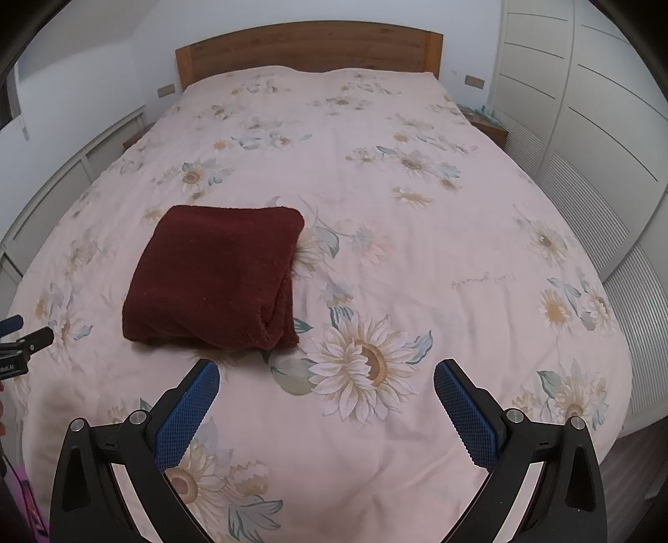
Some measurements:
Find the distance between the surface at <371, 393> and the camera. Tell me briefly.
The surface at <371, 393> is at a depth of 27.9 cm.

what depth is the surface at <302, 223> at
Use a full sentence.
In camera coordinates, the surface at <302, 223> has a depth of 34.9 cm.

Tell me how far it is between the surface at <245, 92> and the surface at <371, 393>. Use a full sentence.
From the surface at <245, 92> to the surface at <371, 393> it is 133.8 cm.

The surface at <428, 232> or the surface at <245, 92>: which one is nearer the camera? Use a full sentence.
Comparing the surface at <428, 232> with the surface at <245, 92>, the nearer to the camera is the surface at <428, 232>.

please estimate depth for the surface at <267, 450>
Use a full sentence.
The range from the camera to the surface at <267, 450> is 24.1 cm.

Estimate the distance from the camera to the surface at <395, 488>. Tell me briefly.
The scene depth at the surface at <395, 488> is 21.1 cm.

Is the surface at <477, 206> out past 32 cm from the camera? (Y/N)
Y

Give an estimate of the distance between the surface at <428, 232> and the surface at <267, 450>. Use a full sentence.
The 3D distance between the surface at <428, 232> and the surface at <267, 450> comes to 41.0 cm.

